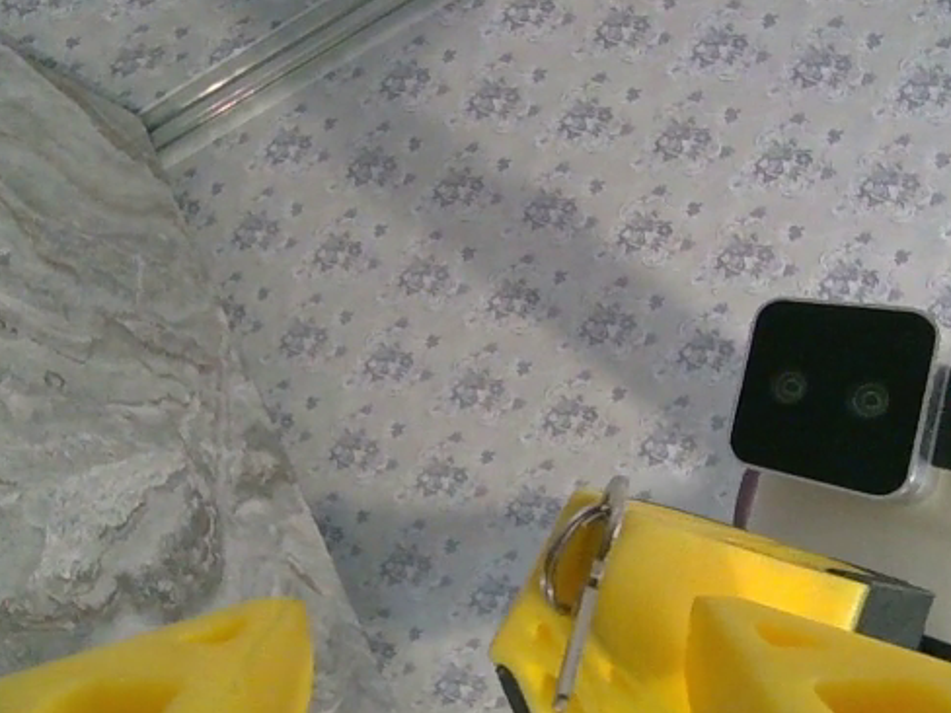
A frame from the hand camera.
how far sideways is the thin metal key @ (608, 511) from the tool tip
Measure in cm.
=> 1.5cm to the right.
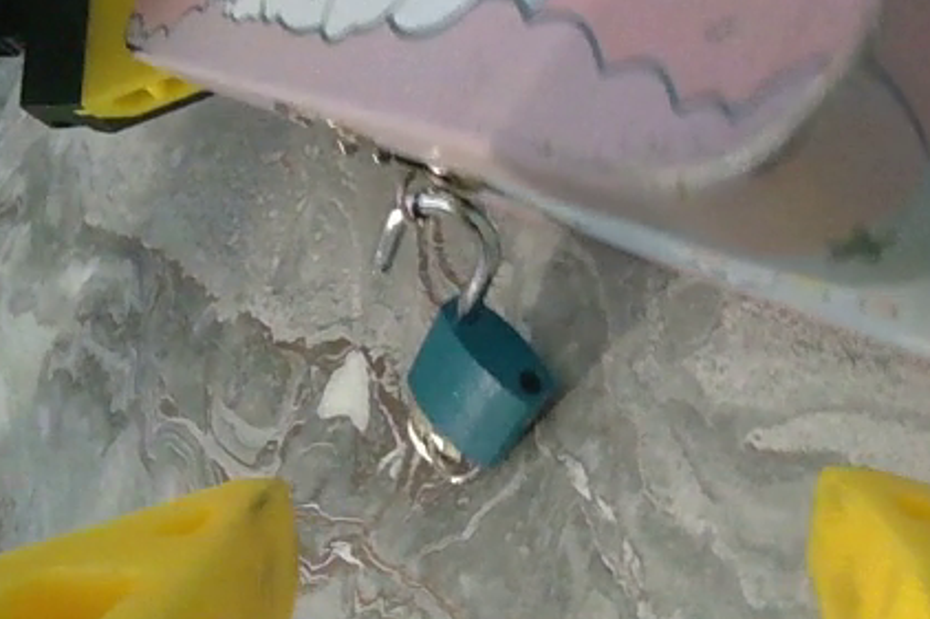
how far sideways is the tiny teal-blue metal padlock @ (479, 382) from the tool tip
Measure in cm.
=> 1.2cm to the left.
